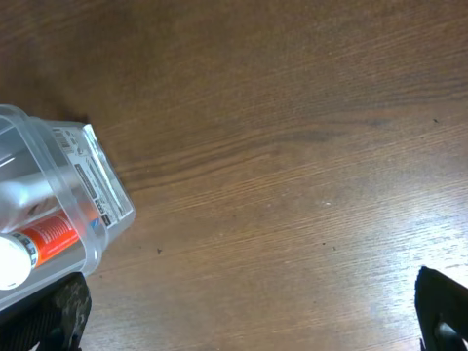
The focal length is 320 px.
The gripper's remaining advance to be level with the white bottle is 121 mm.
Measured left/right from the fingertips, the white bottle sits 159 mm left.
